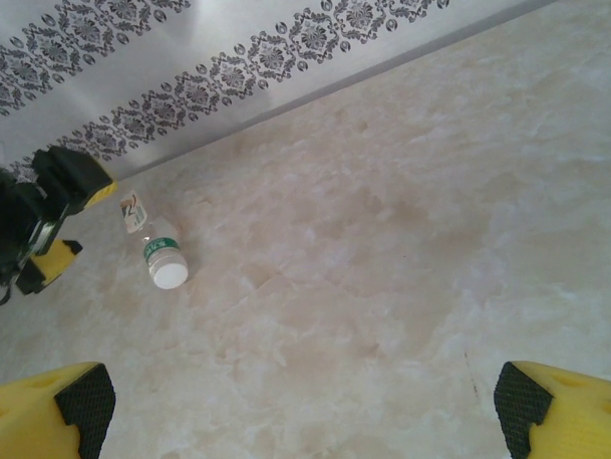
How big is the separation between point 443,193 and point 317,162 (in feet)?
0.520

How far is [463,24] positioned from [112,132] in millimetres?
507

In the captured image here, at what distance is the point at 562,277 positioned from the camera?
284 mm

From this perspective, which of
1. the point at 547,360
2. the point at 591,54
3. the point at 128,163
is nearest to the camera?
the point at 547,360

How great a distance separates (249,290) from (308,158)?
174mm

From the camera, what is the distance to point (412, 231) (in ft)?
1.182

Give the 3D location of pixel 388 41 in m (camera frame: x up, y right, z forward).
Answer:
(0.230, 0.102, 0.483)

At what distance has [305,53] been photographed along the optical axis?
496mm

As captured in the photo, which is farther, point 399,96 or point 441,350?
point 399,96

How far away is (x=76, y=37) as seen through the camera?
1.563ft

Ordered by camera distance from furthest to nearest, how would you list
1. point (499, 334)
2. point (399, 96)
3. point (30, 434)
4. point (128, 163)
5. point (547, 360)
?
point (128, 163) → point (399, 96) → point (499, 334) → point (547, 360) → point (30, 434)

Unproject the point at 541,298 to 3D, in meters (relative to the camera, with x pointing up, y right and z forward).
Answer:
(-0.050, 0.170, 0.284)

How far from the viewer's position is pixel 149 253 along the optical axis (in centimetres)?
44.8

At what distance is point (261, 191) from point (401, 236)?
7.70 inches

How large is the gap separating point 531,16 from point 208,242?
1.460 ft

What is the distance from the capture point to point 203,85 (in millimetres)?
533

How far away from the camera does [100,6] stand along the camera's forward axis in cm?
44.7

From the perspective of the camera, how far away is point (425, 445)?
269 millimetres

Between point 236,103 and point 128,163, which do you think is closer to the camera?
point 236,103

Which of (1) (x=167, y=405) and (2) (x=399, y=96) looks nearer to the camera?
(1) (x=167, y=405)

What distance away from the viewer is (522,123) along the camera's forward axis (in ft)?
1.202

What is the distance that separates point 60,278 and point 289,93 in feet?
1.453

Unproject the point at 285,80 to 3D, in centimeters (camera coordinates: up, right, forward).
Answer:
(19.9, -2.7, 52.8)
